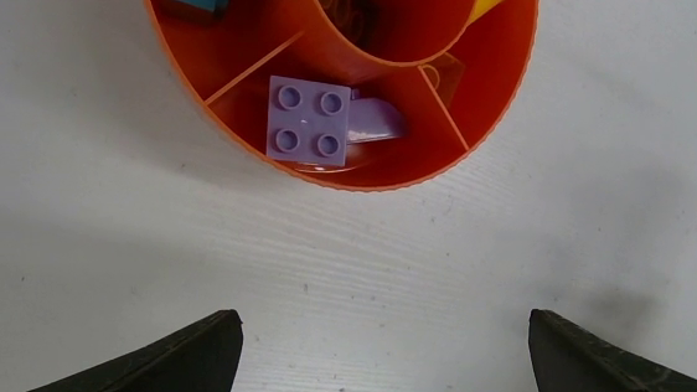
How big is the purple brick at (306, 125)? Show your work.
Physical size ≈ 3.1 cm
Edges: (303, 163), (311, 82)
Apparent size = √((311 - 303)² + (163 - 82)²) = 81 px
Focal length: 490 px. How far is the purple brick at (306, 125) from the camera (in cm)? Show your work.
Depth = focal length × physical size / apparent size = 490 × 3.1 / 81 = 18.8 cm
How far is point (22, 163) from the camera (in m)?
0.217
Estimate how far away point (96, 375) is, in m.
0.094
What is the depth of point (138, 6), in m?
0.222
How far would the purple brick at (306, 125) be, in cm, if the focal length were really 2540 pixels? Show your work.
Depth = focal length × physical size / apparent size = 2540 × 3.1 / 81 = 97.2 cm
